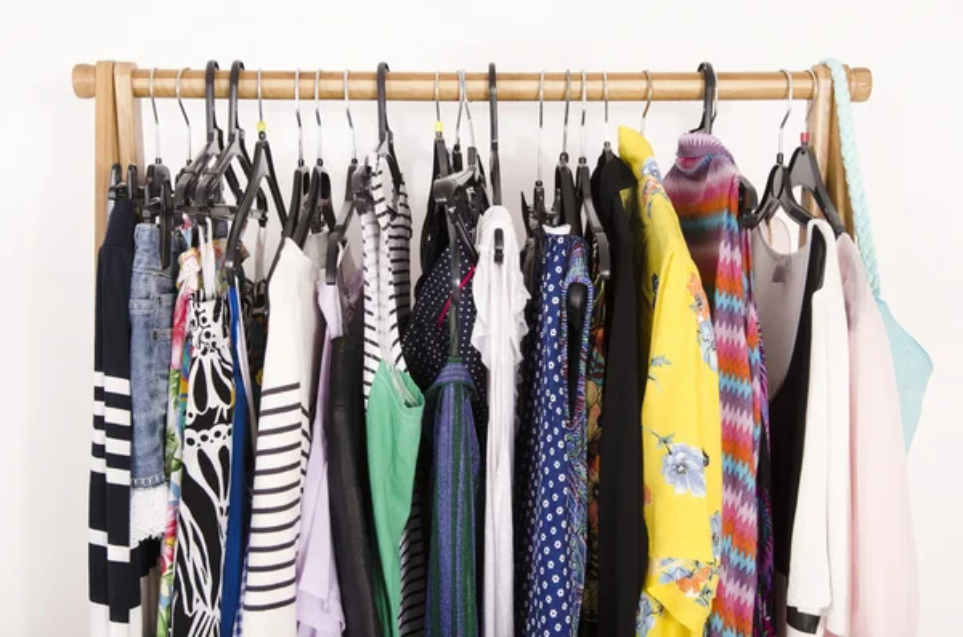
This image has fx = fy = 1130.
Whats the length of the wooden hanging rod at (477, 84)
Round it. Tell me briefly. Around 1.1 m long.
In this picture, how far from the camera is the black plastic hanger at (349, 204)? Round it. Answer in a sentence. It's 1.5 m away.
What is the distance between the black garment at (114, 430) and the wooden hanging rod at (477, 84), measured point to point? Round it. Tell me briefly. Around 0.7 m.
